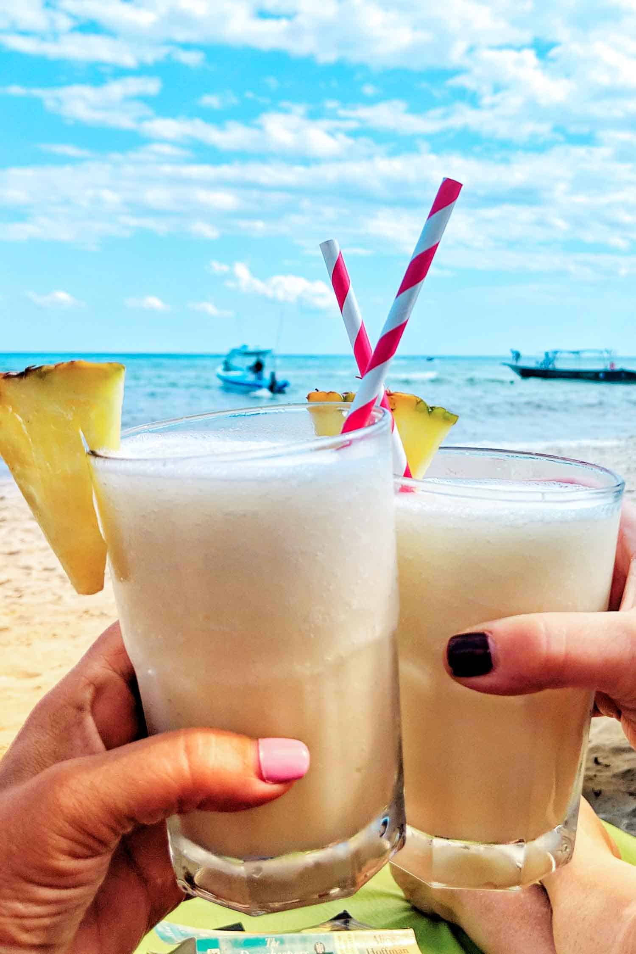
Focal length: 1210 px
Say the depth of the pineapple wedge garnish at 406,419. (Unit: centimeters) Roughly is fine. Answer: 38 centimeters.
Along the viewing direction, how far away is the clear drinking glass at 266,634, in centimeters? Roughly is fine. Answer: 30 centimeters.
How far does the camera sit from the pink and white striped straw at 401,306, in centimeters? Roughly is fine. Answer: 34 centimeters.
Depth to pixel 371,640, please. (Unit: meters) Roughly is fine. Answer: 0.32 meters.
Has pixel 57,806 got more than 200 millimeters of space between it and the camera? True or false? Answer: True.
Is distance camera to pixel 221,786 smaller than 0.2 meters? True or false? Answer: False.
